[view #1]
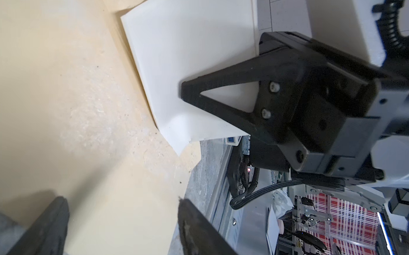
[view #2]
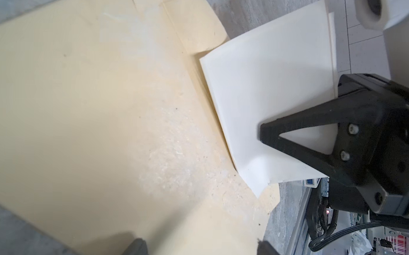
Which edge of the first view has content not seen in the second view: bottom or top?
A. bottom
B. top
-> A
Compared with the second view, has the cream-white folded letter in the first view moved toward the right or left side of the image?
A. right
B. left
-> B
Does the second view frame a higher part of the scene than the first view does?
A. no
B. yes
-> B
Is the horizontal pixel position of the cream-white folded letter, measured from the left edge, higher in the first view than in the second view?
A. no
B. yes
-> A
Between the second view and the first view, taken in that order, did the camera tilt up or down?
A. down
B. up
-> A
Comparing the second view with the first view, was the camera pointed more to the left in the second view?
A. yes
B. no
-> A
